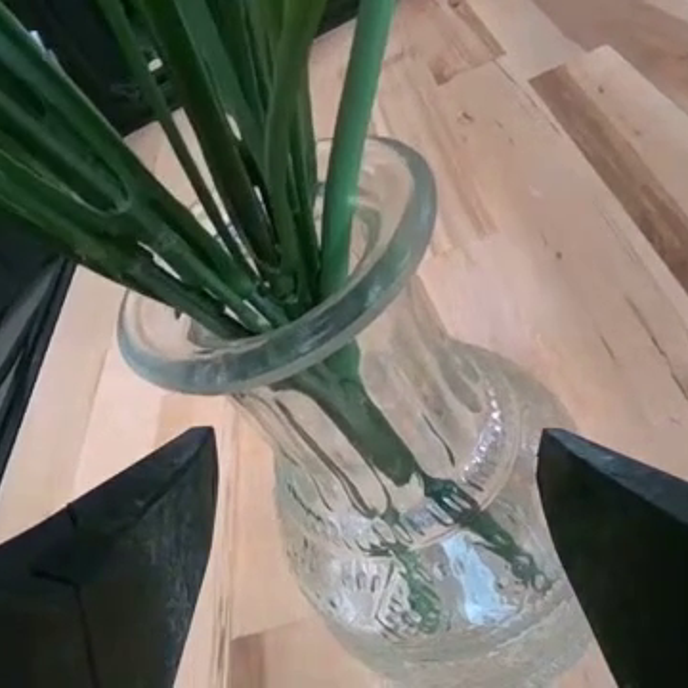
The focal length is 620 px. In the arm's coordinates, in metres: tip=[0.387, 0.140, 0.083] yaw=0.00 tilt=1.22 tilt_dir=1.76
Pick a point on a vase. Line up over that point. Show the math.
Vase: at (459, 627)
Where the gripper would land: (512, 612)
Offset right in the picture ≈ -0.014 m
Offset up in the picture ≈ -0.002 m
Picture right, in the arm's axes = (cos(yaw), sin(yaw)) = (cos(0.00), sin(0.00)) = (1.000, 0.000)
Picture up, in the arm's axes = (-sin(yaw), cos(yaw)) = (0.000, 1.000)
Move = offset right × picture right + offset up × picture up = -0.014 × (1.000, 0.000) + (-0.002) × (0.000, 1.000) = (-0.014, -0.002) m
New position = tip + move = (0.387, 0.140) + (-0.014, -0.002) = (0.373, 0.138) m
Distance to move = √((-0.014)² + (-0.002)²) = 0.014 m
Lined up already (within 0.02 m)? 0.014 < 0.02, so yes
